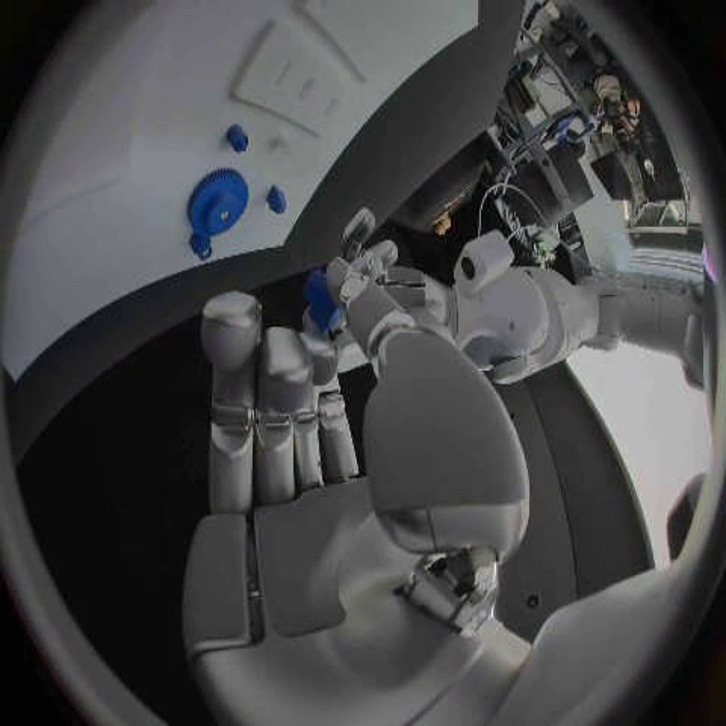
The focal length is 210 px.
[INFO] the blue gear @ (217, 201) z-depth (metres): 0.13
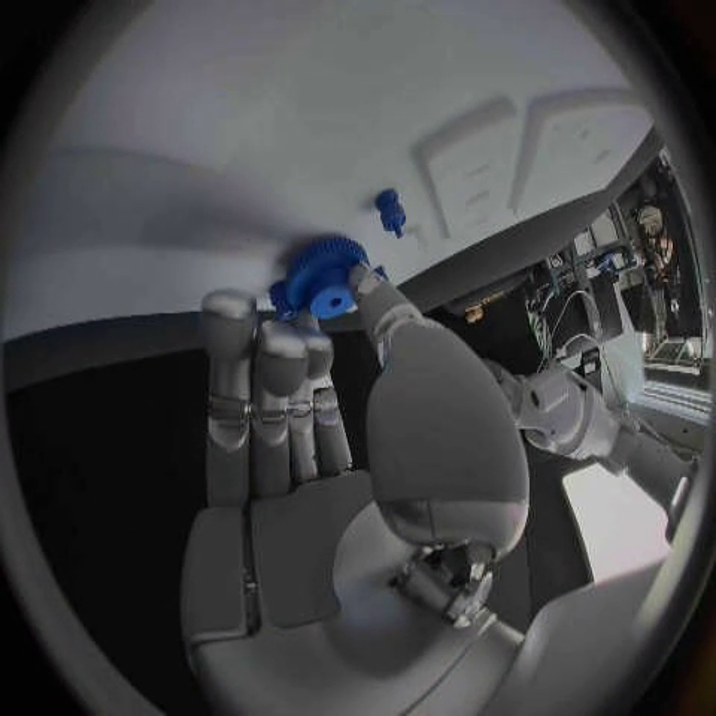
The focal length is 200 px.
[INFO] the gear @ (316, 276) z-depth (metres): 0.12
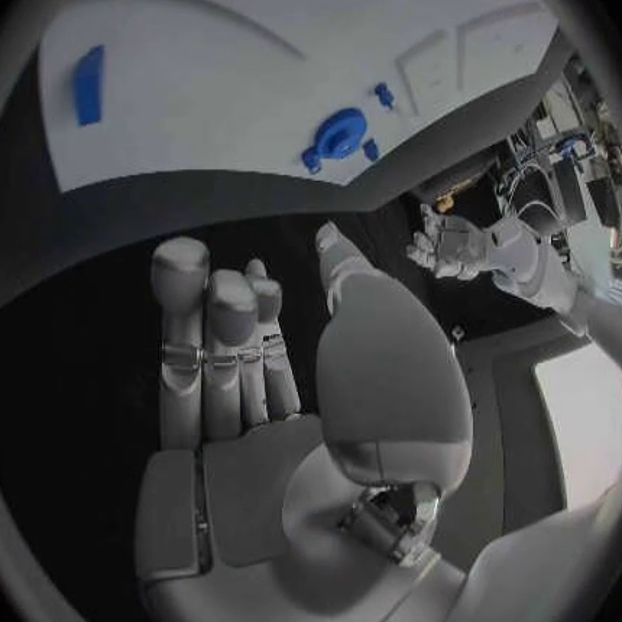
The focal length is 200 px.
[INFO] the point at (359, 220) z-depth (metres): 1.42
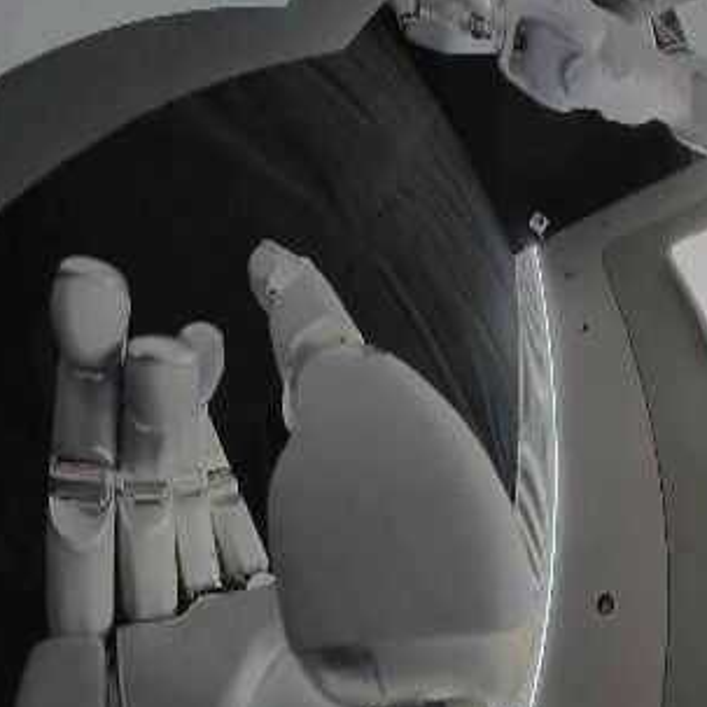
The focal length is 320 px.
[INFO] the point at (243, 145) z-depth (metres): 0.83
